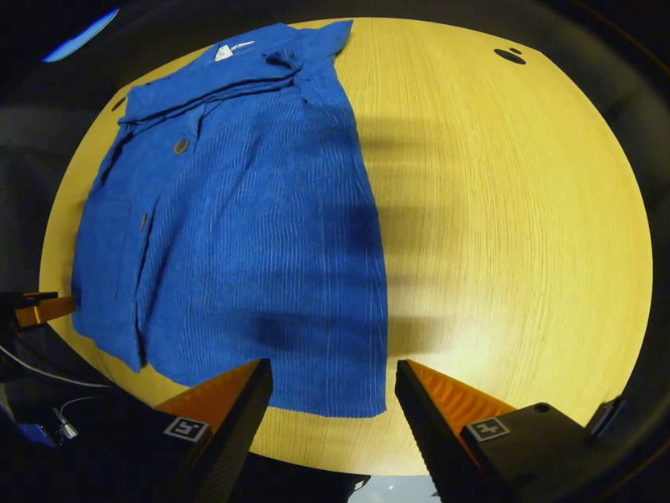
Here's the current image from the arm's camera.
Operator: Along the viewing direction, how far away is pixel (460,220)? Round it.
Robot: ~18cm
Operator: How distant is pixel (481,364) from pixel (214,260)? Round it.
Robot: ~24cm
Operator: Please compute the straight-line distance between pixel (518,369) and pixel (460,220). Round it.
Robot: ~14cm
Operator: does pixel (518,369) sit further than 6cm away from the lens
Robot: yes
Operator: What distance separates pixel (259,389) from the camera? Round it.
Robot: ~11cm
Operator: depth from camera for pixel (156,414)
Round it.
Robot: ~6cm
Operator: What is the depth value of pixel (264,446)? Round it.
Robot: ~17cm
